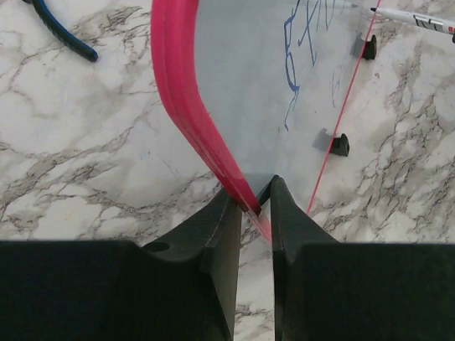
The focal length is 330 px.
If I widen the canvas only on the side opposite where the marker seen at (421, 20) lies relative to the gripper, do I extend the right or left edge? left
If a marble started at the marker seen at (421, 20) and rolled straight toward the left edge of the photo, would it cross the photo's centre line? yes
